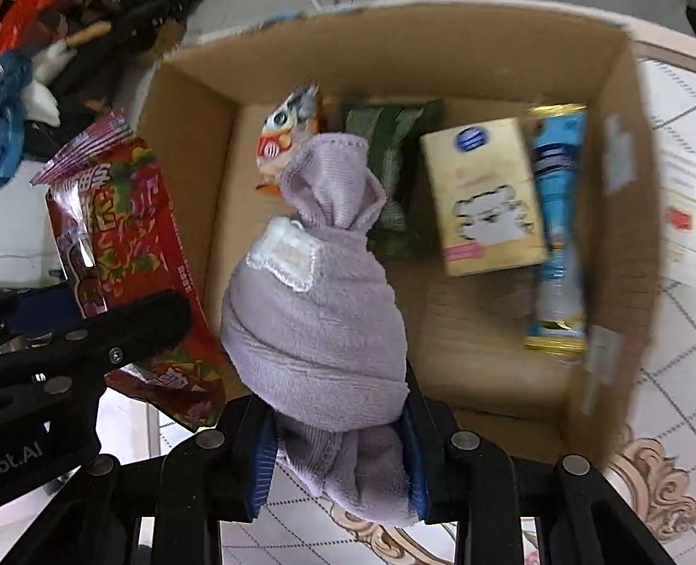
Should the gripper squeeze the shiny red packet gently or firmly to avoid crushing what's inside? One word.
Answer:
Gently
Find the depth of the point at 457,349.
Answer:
Approximately 26 cm
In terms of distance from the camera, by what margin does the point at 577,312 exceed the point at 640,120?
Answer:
Approximately 7 cm
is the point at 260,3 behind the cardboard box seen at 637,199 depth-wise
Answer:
Yes
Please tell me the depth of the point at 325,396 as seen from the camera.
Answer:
Approximately 8 cm
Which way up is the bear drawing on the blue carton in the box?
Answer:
The carton with the bear drawing is pale yellow, not blue, and the bear looks upright.
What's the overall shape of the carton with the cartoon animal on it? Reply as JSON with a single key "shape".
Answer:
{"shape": "rectangular"}
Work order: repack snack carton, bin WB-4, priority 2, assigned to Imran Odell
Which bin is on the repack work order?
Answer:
The work order lists bin WB-4.
